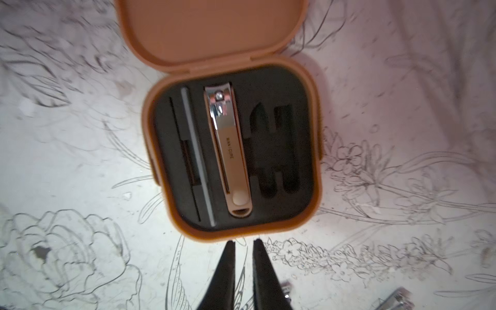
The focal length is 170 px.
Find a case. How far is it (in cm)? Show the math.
Location: (212, 29)
Endpoints: (142, 123), (319, 102)
Size in the image = √((319 - 142)² + (123 - 102)²) = 178 px
True size ≈ 10.9 cm
Distance = focal length × true size / size in the image = 170 × 10.9 / 178 = 10.4 cm
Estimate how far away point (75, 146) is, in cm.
12.9
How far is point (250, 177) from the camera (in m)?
0.120
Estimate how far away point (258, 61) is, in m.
0.105
